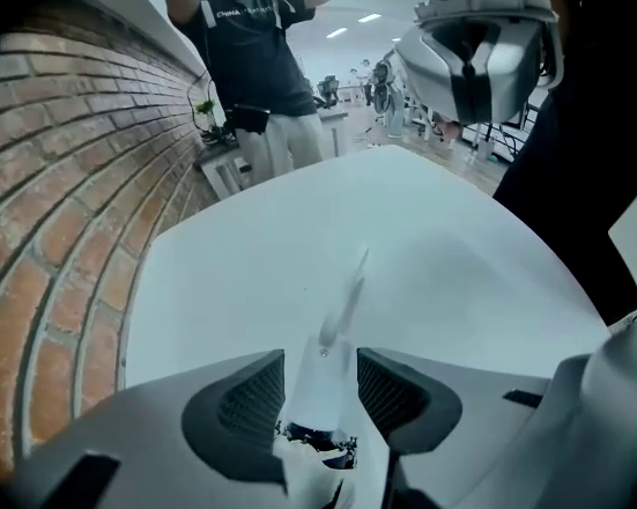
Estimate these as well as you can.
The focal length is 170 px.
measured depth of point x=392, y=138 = 208.4 centimetres
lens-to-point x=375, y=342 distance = 12.9 centimetres
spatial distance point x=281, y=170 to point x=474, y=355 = 78.3 centimetres
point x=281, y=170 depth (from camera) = 68.8 centimetres
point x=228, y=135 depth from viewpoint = 76.6 centimetres
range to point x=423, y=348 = 11.8 centimetres
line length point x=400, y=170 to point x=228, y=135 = 91.5 centimetres
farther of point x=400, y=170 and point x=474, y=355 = Point x=400, y=170
